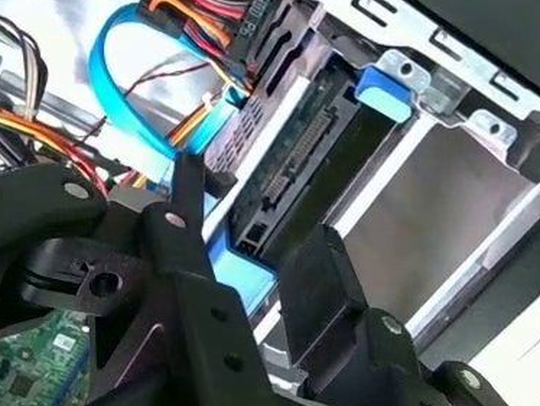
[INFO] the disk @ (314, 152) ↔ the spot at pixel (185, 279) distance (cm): 10
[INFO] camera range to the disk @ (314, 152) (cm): 19
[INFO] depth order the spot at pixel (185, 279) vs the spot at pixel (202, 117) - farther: spot at pixel (202, 117)
